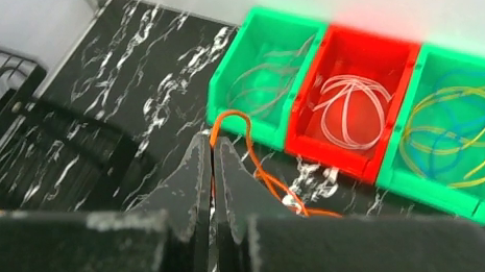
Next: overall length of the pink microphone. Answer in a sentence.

This photo doesn't show any pink microphone.

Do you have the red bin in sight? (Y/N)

Y

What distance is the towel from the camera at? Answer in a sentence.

I can't find the towel in this picture.

